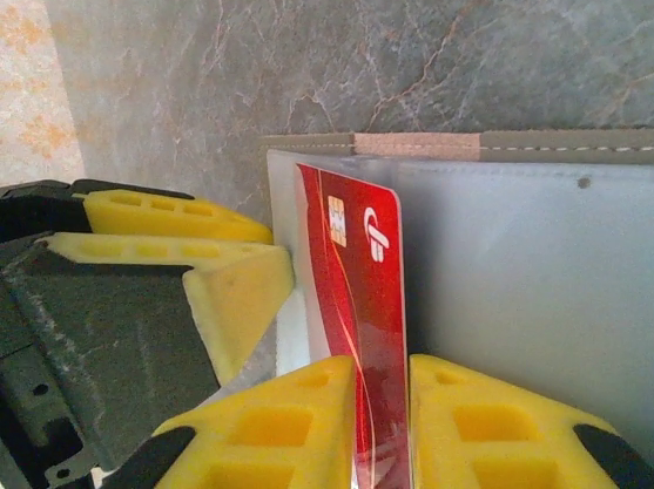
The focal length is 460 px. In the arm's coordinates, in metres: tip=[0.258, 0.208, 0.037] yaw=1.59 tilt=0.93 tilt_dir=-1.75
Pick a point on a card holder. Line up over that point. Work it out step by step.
Card holder: pixel (587, 142)
Where the gripper would land: (390, 372)
Error right in the image: about 0.025 m
Error up in the image: about 0.050 m
Image right, in the arm's axes = (cos(yaw), sin(yaw)) = (cos(1.59), sin(1.59)) = (-0.019, 1.000)
Image up, in the arm's axes = (-sin(yaw), cos(yaw)) = (-1.000, -0.019)
Move = error right * image right + error up * image up = 0.025 * (-0.019, 1.000) + 0.050 * (-1.000, -0.019) = (-0.050, 0.024) m
Goal = tip + move = (0.258, 0.208) + (-0.050, 0.024) = (0.208, 0.232) m
Length of the move = sqrt((-0.050)^2 + 0.024^2) = 0.055 m
Lined up before moving (within 0.02 m)? 0.055 >= 0.02, so no
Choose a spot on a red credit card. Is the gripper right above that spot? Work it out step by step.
Red credit card: pixel (365, 279)
Where the gripper would land: (390, 372)
Error right in the image: about -0.010 m
Error up in the image: about 0.017 m
Image right, in the arm's axes = (cos(yaw), sin(yaw)) = (cos(1.59), sin(1.59)) = (-0.019, 1.000)
Image up, in the arm's axes = (-sin(yaw), cos(yaw)) = (-1.000, -0.019)
Move = error right * image right + error up * image up = -0.010 * (-0.019, 1.000) + 0.017 * (-1.000, -0.019) = (-0.017, -0.010) m
Goal = tip + move = (0.258, 0.208) + (-0.017, -0.010) = (0.241, 0.198) m
Length of the move = sqrt((-0.017)^2 + (-0.010)^2) = 0.01972 m
Lined up (within 0.02 m)? 0.01972 < 0.02, so yes
